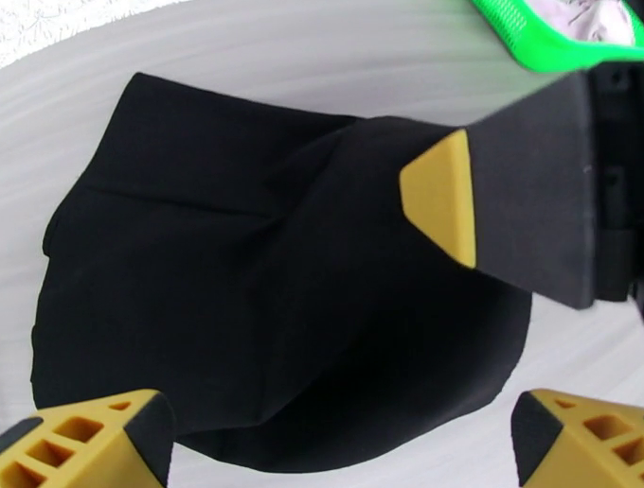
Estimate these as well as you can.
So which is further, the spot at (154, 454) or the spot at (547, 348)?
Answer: The spot at (547, 348)
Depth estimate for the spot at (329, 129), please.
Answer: 36.1 centimetres
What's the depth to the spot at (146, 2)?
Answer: 41.5 centimetres
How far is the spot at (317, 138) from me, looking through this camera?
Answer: 34.6 centimetres
